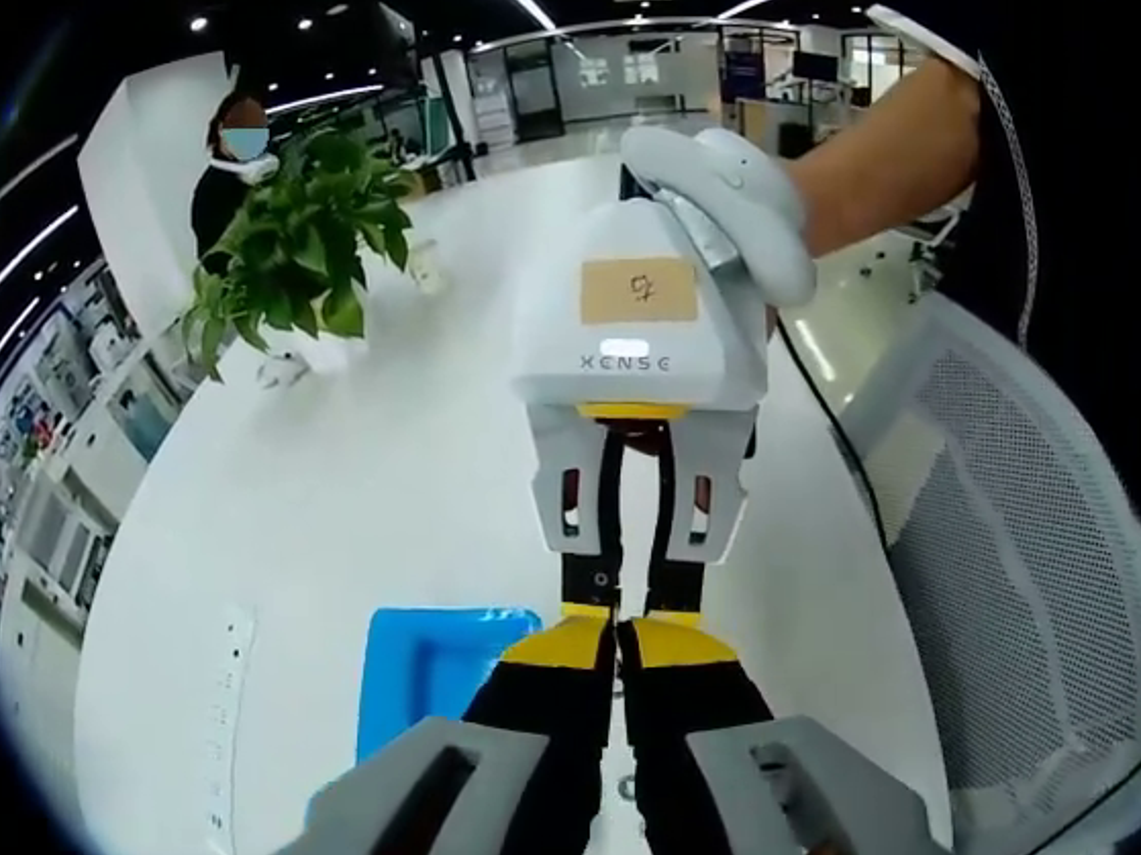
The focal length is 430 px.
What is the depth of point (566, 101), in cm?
438.2
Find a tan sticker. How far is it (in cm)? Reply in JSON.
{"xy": [621, 290], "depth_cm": 8.9}
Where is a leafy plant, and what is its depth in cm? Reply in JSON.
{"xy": [301, 227], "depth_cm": 35.9}
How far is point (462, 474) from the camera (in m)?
0.387
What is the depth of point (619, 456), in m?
0.168
